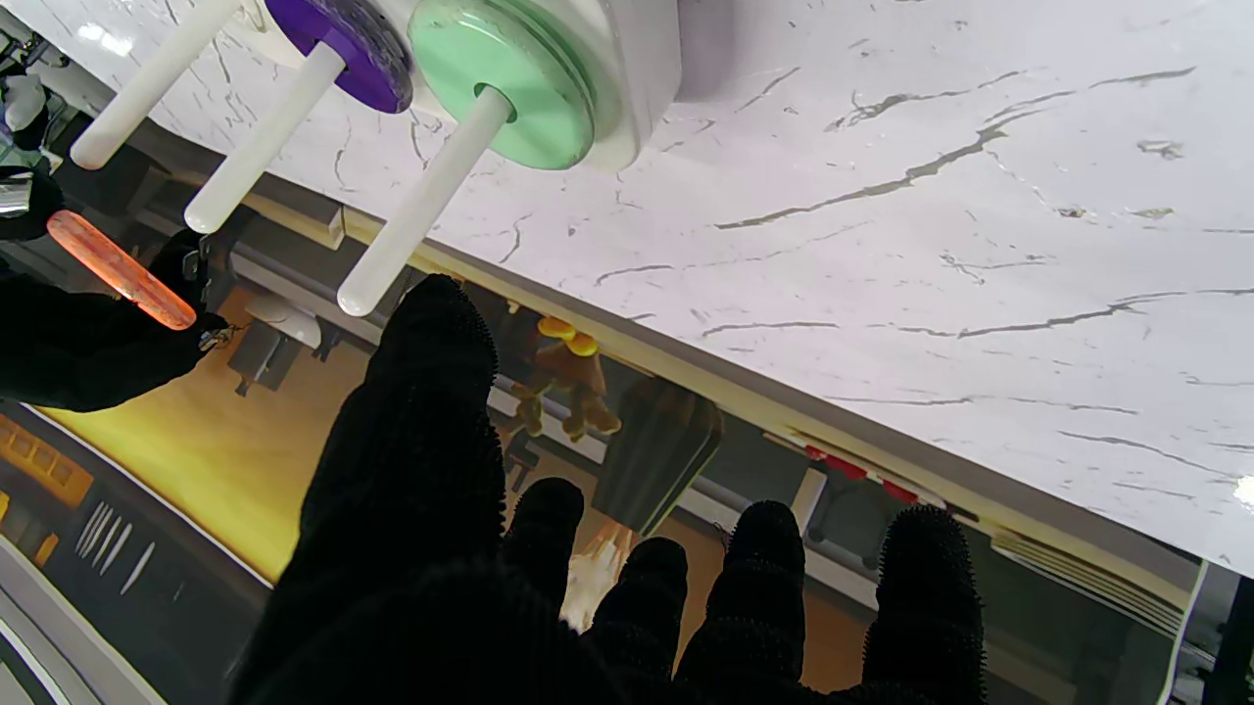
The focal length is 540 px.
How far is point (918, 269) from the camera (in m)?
0.205
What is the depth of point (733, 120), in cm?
18.5
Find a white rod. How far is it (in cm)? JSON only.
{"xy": [385, 258], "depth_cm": 14.5}
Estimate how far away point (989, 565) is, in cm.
56.2
